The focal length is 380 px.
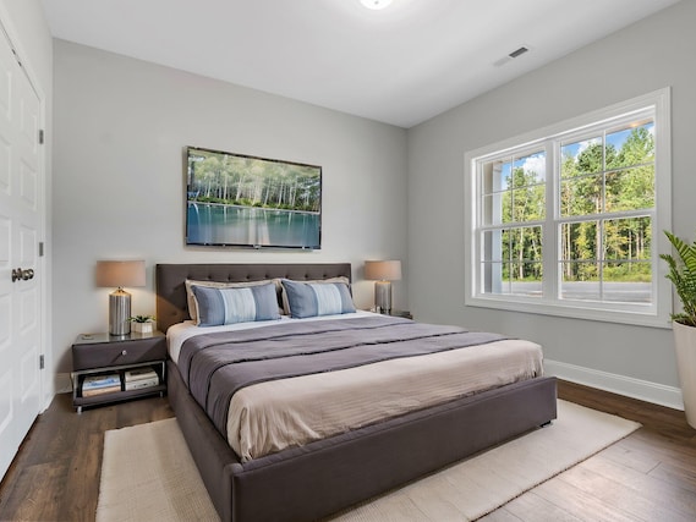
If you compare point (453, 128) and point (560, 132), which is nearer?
point (560, 132)

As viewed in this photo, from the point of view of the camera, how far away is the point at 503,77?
374 cm

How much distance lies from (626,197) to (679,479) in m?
2.16

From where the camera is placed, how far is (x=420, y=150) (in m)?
4.98

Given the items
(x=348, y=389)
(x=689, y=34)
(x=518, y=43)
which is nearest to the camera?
(x=348, y=389)

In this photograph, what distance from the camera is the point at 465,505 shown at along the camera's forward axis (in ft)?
5.43

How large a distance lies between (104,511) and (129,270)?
192 cm

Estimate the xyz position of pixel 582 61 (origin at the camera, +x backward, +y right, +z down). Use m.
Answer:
(-3.24, 2.04, -1.73)

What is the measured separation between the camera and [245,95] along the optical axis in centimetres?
394

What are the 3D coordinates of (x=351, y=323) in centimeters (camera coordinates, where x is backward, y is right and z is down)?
(-317, 3, 53)

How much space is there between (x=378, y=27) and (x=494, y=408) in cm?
285

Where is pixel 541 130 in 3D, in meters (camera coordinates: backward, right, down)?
(-3.56, 1.84, -1.25)

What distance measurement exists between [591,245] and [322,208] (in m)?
2.75

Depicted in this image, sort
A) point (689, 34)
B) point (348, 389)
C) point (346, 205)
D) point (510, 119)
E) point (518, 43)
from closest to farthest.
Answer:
1. point (348, 389)
2. point (689, 34)
3. point (518, 43)
4. point (510, 119)
5. point (346, 205)

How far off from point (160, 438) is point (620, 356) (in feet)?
11.3

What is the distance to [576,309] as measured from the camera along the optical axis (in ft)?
11.0

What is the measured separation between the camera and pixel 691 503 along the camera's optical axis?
1665 millimetres

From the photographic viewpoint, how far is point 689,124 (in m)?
2.66

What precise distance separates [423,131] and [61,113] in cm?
383

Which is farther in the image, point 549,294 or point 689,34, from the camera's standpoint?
point 549,294

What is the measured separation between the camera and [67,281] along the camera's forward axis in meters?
3.13

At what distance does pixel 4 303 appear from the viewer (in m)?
1.91

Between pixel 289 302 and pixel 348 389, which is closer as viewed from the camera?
pixel 348 389
